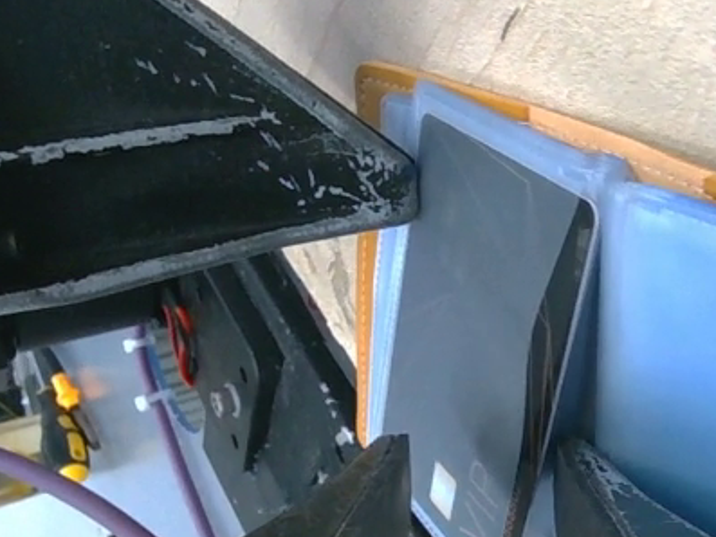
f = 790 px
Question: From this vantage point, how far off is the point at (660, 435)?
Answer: Approx. 4.4 in

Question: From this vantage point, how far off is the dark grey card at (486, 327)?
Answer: Approx. 5.8 in

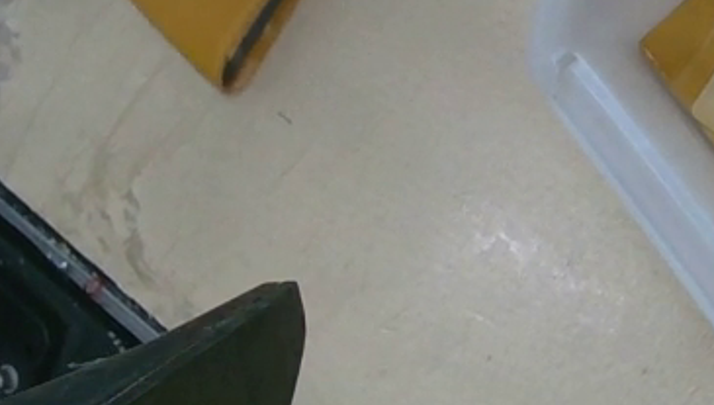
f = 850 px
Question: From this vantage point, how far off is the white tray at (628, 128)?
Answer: Approx. 8.6 in

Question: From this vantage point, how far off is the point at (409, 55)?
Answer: Approx. 12.1 in

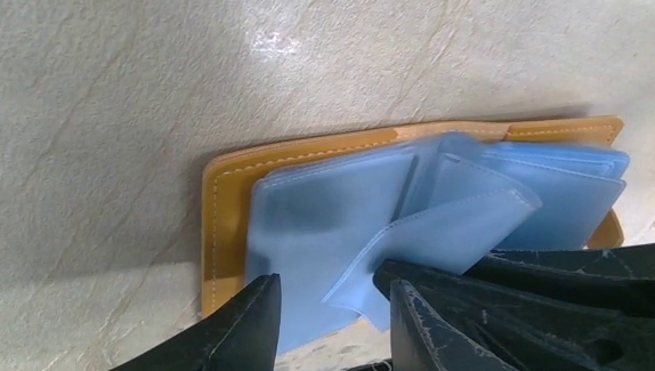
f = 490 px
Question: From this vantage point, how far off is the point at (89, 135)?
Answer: Approx. 4.3 in

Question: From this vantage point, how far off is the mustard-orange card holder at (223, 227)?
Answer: Approx. 5.5 in

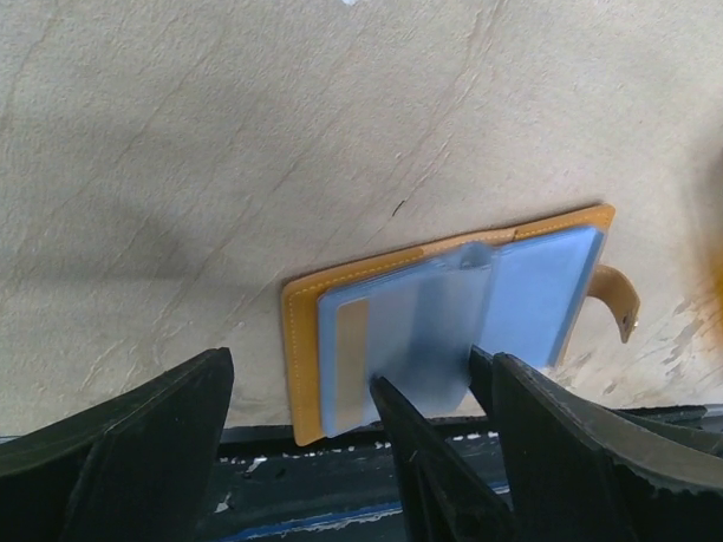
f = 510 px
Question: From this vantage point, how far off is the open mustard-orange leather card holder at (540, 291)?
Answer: Approx. 9.4 in

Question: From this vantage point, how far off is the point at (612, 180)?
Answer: Approx. 8.9 in

